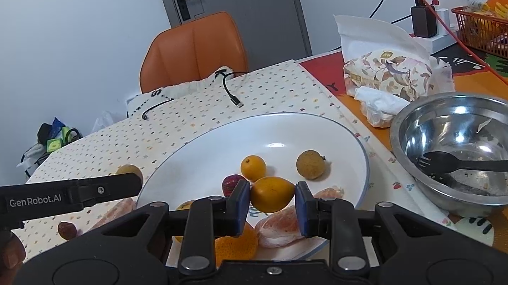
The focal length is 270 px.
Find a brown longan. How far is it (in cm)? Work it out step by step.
Pixel: (309, 164)
Endpoints: (300, 154), (322, 175)
Size in the image = √((322 − 300)² + (175 − 154)²) = 30 px
Physical size ≈ 2.8 cm
Depth = focal length × physical size / size in the image = 270 × 2.8 / 30 = 25.2 cm
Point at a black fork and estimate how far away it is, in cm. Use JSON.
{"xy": [473, 166], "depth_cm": 17.9}
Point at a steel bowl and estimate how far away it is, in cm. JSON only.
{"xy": [473, 116], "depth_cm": 20.2}
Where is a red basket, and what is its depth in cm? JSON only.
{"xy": [495, 30], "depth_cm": 36.9}
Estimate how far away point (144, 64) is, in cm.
98.1
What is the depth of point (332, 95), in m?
0.389
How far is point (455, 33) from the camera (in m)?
0.496
